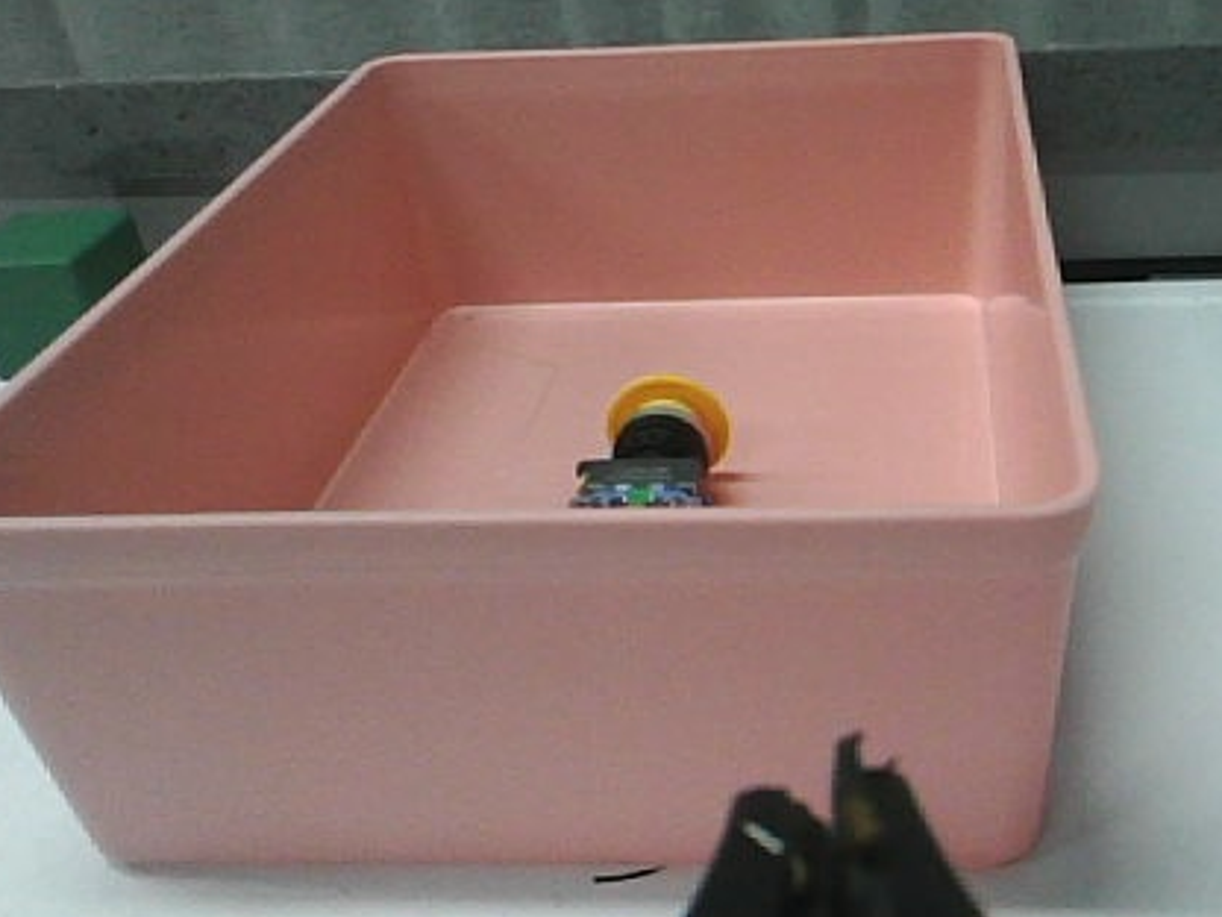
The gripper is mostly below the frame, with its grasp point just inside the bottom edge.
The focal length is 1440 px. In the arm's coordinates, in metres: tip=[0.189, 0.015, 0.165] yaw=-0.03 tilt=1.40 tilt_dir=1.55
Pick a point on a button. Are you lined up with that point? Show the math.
Button: pixel (656, 442)
Going straight down, the gripper lands: below the picture
Gap right in the picture: about -0.055 m
Gap up in the picture: about 0.293 m
Picture right, in the arm's axes = (cos(yaw), sin(yaw)) = (cos(-0.03), sin(-0.03)) = (1.000, -0.030)
Picture up, in the arm's axes = (-sin(yaw), cos(yaw)) = (0.030, 1.000)
Move = gap right * picture right + gap up * picture up = -0.055 * (1.000, -0.030) + 0.293 * (0.030, 1.000) = (-0.046, 0.295) m
New position = tip + move = (0.189, 0.015) + (-0.046, 0.295) = (0.143, 0.310) m
Distance to move = sqrt((-0.046)^2 + 0.295^2) = 0.299 m
Lined up (within 0.02 m)? 0.299 >= 0.02, so no
